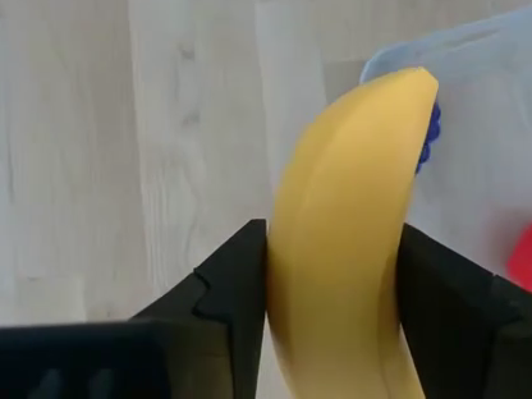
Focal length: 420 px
- the yellow banana near [348, 220] alignment move from the tool axis (mm; use signs: + is left and up): (0, 17)
